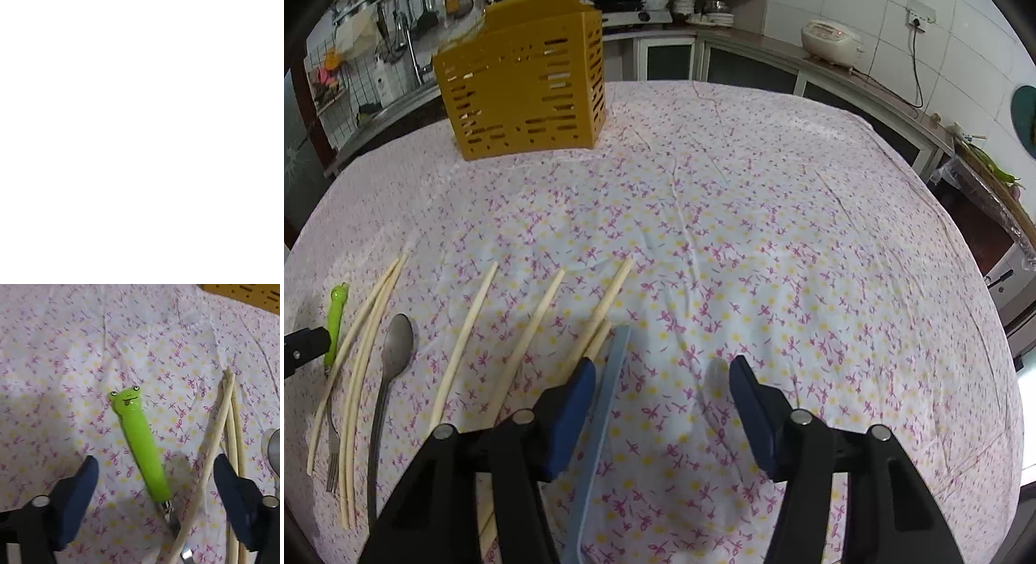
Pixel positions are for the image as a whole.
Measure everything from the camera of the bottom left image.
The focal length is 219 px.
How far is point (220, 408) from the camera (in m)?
0.171
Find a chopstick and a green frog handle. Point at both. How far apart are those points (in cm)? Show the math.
Chopstick: at (217, 433), depth ~ 15.9 cm
Green frog handle: at (143, 442), depth ~ 14.1 cm
Difference across the image ~ 5.5 cm
Depth difference = 15.9 - 14.1 = 1.8 cm
Distance = sqrt(difference across the image**2 + depth difference**2) = sqrt(5.5**2 + 1.8**2) = 5.8 cm
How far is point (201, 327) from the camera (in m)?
0.211
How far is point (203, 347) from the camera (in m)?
0.198
